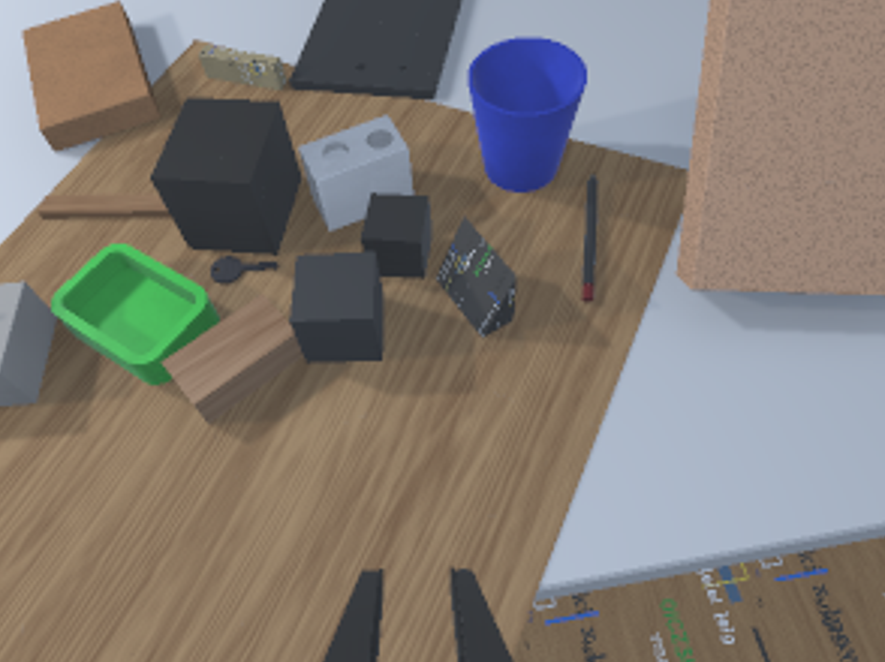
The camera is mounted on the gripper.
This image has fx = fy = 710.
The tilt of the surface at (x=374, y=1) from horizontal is 0 degrees.
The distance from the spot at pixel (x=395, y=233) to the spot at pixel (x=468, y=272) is 5.2 cm.
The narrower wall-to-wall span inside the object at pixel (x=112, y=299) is 5.2 cm.
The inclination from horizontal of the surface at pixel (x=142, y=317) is 0 degrees.
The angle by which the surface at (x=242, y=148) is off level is 1 degree.
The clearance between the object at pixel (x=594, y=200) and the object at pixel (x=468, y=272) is 4.6 cm.
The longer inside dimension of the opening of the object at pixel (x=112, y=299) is 8.1 cm.
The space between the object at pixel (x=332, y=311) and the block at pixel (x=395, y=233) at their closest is 1.7 cm.
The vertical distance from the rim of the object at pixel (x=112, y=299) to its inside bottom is 2.0 cm.
